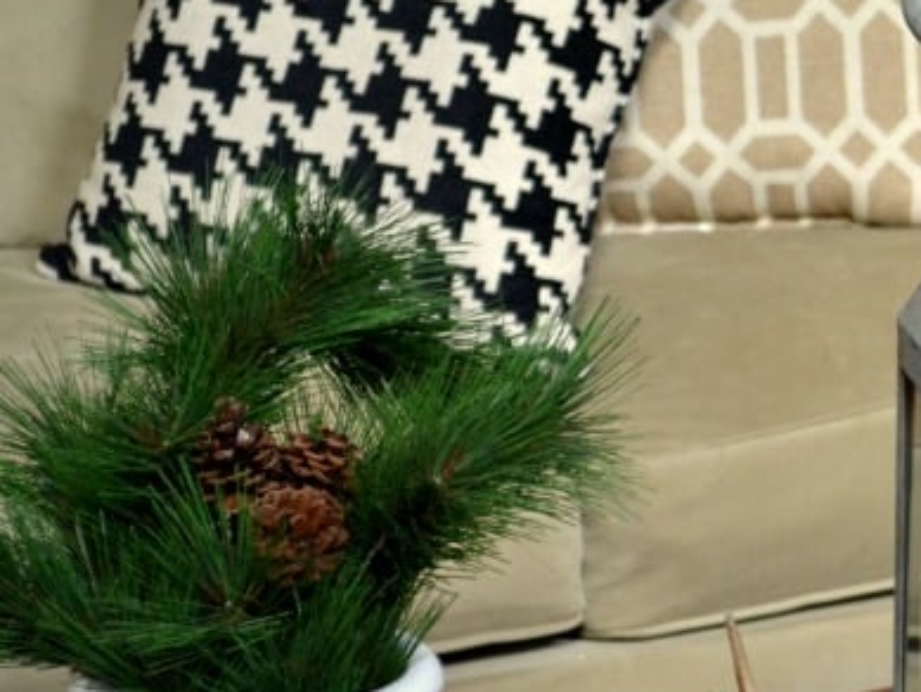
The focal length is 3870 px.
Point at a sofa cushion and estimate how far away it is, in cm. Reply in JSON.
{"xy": [751, 423], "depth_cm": 284.0}
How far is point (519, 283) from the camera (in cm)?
291.6
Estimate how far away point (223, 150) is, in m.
2.996
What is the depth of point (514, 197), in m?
2.925
